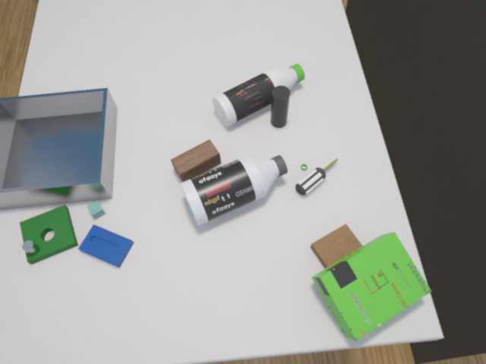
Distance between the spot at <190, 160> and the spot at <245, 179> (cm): 10 cm
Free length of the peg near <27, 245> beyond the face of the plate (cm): 2 cm
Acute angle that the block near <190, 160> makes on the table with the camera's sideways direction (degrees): 32°
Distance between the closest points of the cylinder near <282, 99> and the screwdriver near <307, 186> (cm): 10 cm
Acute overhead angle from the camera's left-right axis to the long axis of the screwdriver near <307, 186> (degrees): 41°
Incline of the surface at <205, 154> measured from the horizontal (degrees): 0°
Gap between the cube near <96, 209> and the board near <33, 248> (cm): 3 cm
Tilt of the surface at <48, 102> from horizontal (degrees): 90°
